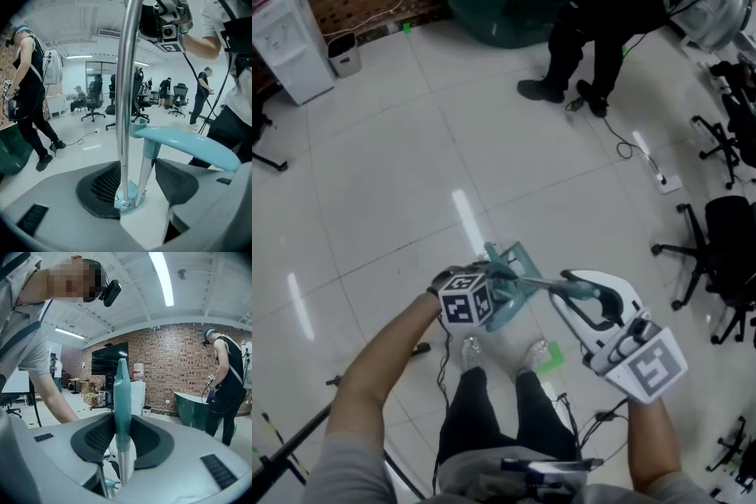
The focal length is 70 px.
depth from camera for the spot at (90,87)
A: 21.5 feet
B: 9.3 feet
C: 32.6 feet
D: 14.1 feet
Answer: B
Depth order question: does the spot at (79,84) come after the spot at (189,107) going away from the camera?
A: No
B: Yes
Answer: B
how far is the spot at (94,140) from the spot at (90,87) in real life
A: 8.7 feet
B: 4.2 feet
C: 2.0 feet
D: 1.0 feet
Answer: A
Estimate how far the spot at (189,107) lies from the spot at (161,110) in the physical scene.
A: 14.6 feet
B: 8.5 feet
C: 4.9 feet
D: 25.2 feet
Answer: C
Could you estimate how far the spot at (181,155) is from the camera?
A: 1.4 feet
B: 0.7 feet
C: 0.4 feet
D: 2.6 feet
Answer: D
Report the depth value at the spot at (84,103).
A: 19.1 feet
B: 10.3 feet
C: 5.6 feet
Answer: C
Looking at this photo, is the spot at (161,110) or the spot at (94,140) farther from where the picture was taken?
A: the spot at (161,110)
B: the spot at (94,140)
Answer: A
